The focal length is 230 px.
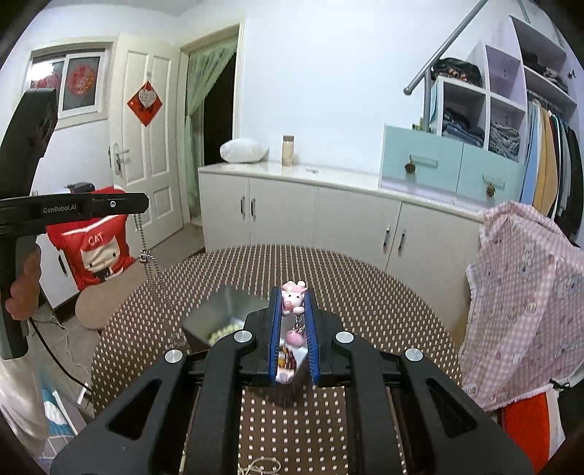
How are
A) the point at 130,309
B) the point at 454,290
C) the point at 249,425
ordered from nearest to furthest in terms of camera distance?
the point at 249,425
the point at 130,309
the point at 454,290

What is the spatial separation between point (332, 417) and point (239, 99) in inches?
72.51

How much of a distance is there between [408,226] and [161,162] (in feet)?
6.715

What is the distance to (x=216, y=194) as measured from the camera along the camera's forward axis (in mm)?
1257

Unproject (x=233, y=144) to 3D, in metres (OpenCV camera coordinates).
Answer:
(-0.382, -0.623, 1.373)

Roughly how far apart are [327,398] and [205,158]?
2.612 meters

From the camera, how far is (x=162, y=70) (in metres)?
1.383

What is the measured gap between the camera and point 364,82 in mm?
1063

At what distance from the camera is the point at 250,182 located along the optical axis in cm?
112.6

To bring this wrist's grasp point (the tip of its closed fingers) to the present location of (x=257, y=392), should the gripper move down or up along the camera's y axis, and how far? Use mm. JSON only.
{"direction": "down", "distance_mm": 132}

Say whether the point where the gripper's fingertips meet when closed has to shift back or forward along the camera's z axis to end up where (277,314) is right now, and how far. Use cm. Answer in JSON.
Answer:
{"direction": "back", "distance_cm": 3.4}

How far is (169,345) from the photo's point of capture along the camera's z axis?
0.259m

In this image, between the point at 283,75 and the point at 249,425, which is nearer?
the point at 249,425

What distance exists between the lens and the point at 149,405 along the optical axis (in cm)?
4.6

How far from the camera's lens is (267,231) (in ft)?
3.907

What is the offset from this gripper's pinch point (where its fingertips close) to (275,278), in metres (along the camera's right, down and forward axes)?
(-0.032, 0.040, 0.294)

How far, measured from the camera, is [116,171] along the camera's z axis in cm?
129.8

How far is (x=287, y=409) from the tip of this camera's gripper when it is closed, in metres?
0.166

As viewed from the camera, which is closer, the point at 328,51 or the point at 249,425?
the point at 249,425

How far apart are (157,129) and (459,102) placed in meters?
2.291

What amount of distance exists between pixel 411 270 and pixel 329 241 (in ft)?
1.353

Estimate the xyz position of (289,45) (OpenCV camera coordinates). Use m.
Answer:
(-0.015, -1.332, 1.132)

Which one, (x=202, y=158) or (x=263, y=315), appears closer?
(x=263, y=315)

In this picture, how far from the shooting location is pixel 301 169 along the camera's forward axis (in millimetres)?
1242

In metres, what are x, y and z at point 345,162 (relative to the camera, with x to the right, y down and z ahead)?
(0.338, -0.475, 1.321)

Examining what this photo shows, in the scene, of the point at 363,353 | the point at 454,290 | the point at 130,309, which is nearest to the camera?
the point at 363,353

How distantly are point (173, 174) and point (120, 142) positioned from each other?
74.8 centimetres
